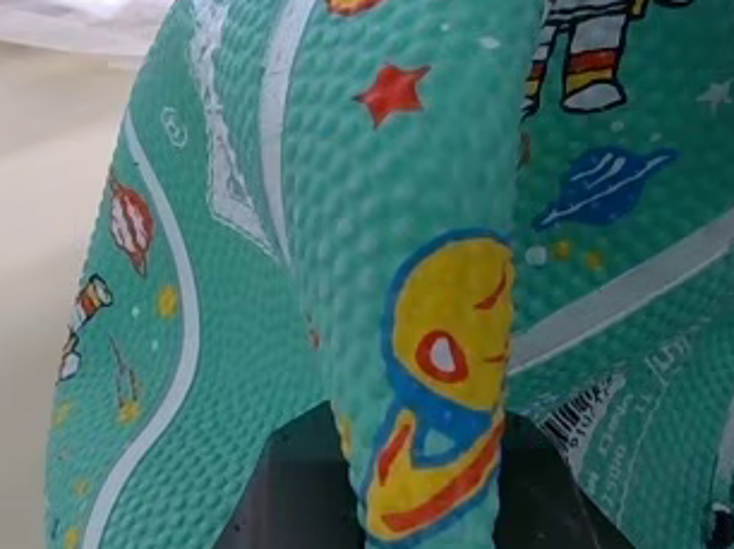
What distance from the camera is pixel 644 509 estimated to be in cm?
12.8

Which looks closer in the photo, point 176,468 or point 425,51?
point 425,51

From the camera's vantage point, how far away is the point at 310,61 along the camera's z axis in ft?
0.250

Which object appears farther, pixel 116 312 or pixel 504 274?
pixel 116 312

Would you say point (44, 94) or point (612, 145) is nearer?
point (612, 145)

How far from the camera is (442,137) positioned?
67 mm

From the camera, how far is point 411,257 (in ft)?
0.213

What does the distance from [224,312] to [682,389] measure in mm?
64

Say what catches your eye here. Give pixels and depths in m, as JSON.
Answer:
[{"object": "ball", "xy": [588, 216], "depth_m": 0.109}]

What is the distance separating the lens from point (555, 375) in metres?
0.115

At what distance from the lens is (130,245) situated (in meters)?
0.130

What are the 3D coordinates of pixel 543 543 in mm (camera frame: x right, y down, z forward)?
(12, 19, 66)

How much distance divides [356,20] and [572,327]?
0.053 m

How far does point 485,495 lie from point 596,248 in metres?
0.053

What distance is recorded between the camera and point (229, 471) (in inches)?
4.16

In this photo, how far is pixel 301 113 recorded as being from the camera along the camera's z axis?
2.95 inches

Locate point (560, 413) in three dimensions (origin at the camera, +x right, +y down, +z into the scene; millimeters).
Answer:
(24, 17, 119)
